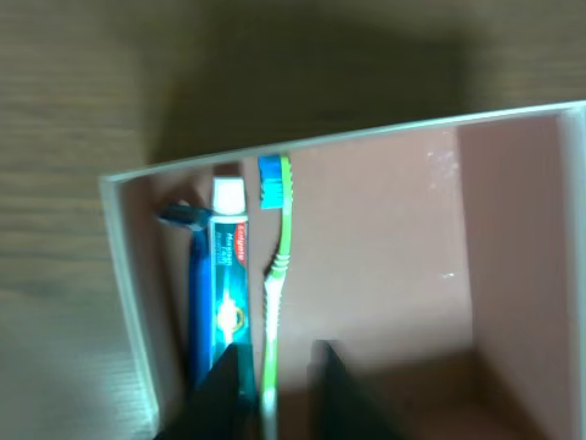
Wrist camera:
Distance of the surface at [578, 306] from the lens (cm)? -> 19.1cm or so.
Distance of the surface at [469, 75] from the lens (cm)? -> 25.1cm or so.
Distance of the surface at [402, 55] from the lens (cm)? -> 24.1cm or so.
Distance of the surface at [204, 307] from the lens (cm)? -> 21.4cm or so.
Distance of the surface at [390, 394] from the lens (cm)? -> 26.2cm or so.
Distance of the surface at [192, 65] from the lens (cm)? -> 21.7cm or so.
